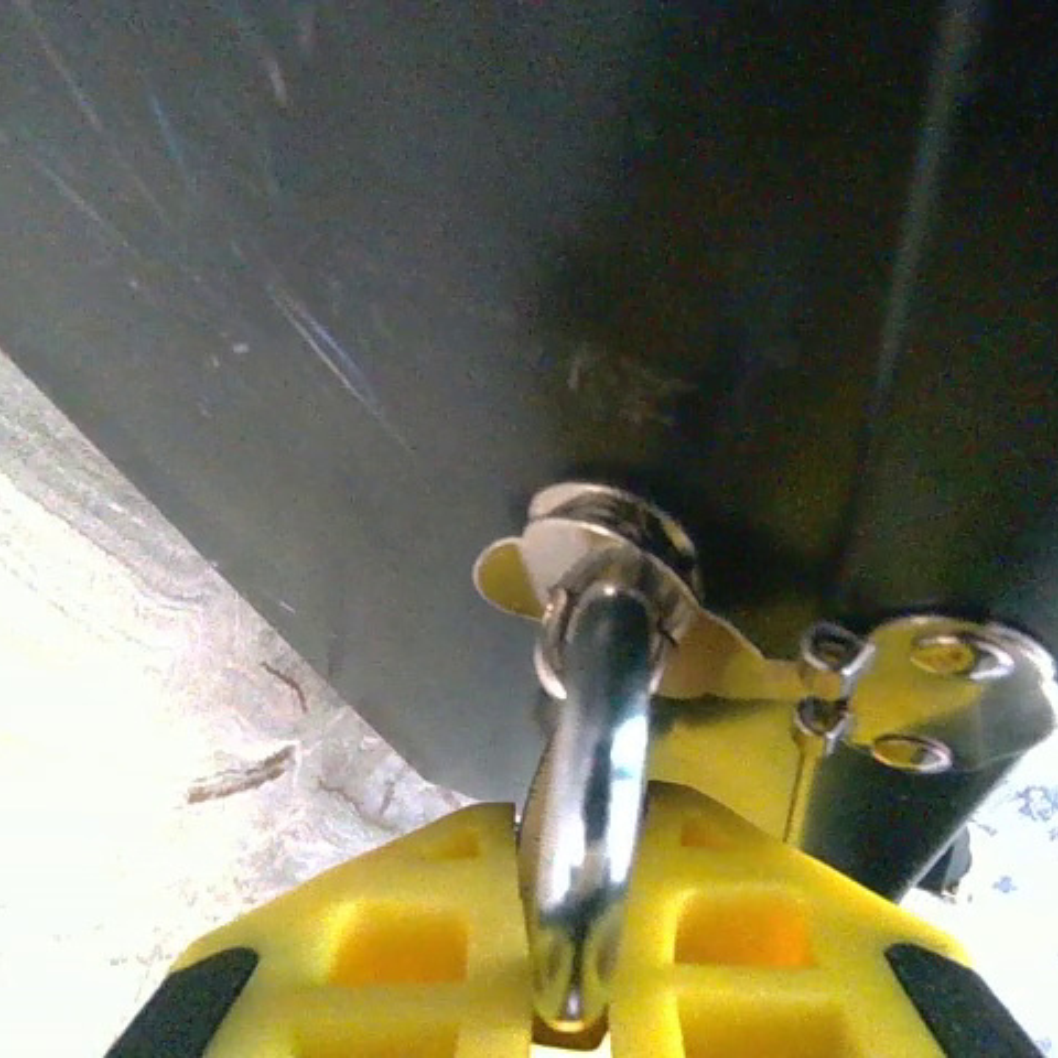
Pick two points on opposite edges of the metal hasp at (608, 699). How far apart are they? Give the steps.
Actual size: about 3.9 cm
Opposite edges: (606, 1006), (610, 490)
Apparent size = sqrt((610 - 606)^2 + (1006 - 490)^2) = 516 px
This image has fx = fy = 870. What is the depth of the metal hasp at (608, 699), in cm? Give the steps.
Depth = focal length * actual size / apparent size = 870 * 3.9 / 516 = 6.6 cm
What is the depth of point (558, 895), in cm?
6.2
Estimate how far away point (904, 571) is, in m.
0.065
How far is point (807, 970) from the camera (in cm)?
6.1
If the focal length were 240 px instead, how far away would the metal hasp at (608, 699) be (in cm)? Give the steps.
Depth = focal length * actual size / apparent size = 240 * 3.9 / 516 = 1.8 cm
